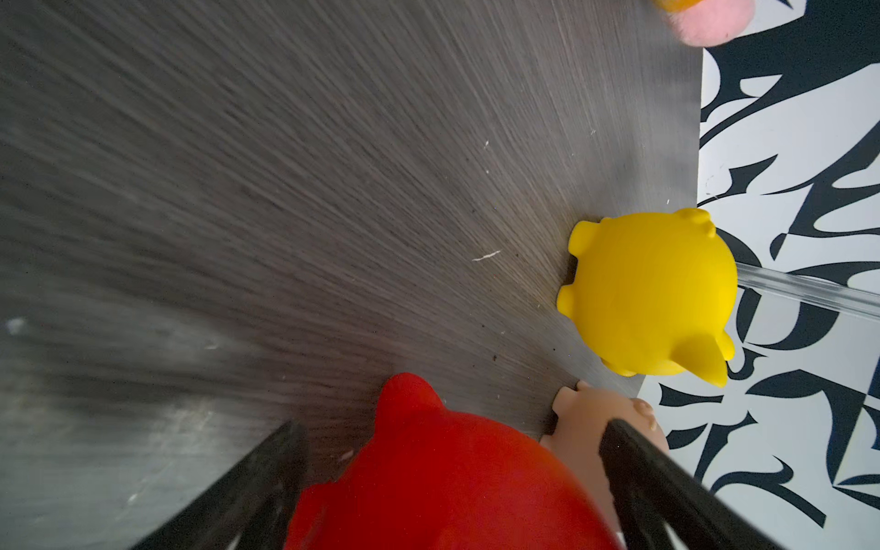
The Euclidean distance from the gripper fingertips to the yellow piggy bank is 16 centimeters.
